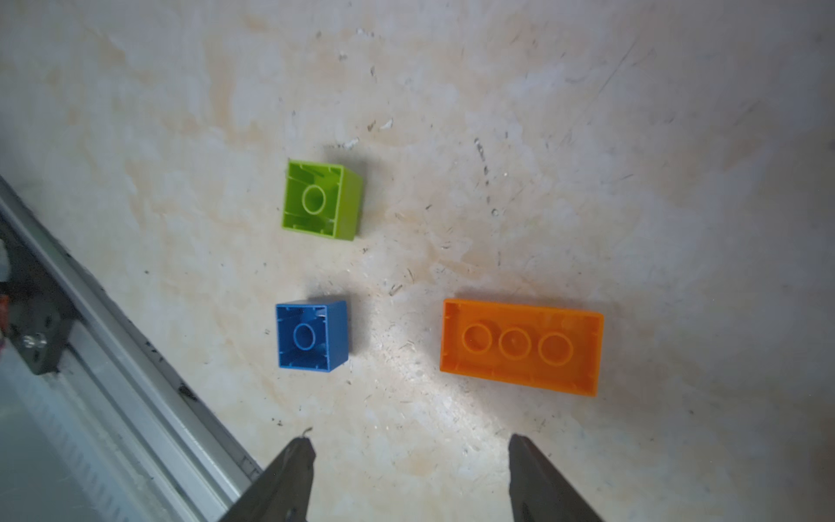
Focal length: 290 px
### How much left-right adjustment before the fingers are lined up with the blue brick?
left 52 mm

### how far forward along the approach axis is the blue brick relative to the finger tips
61 mm

